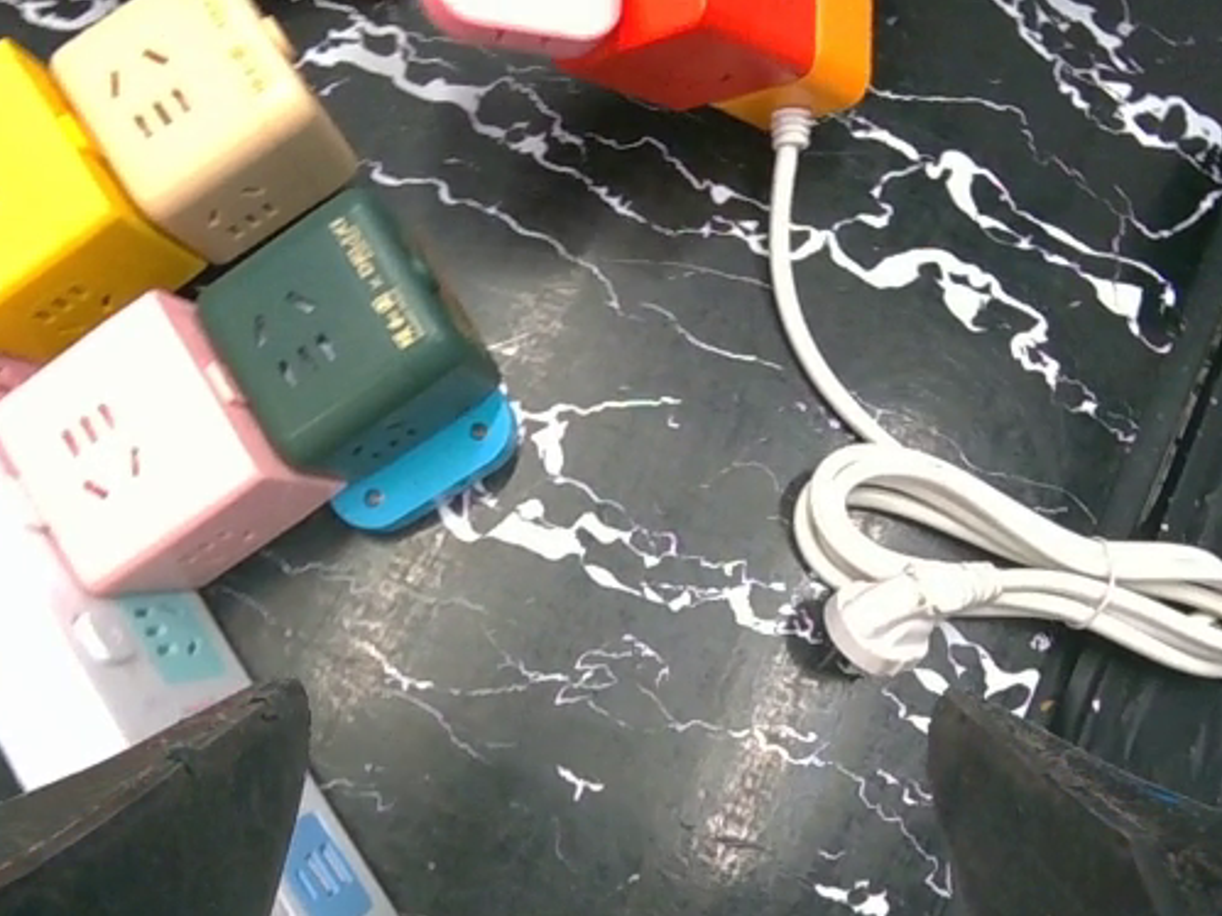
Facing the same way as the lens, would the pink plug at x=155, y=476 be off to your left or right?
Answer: Left
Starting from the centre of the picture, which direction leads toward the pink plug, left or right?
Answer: Left
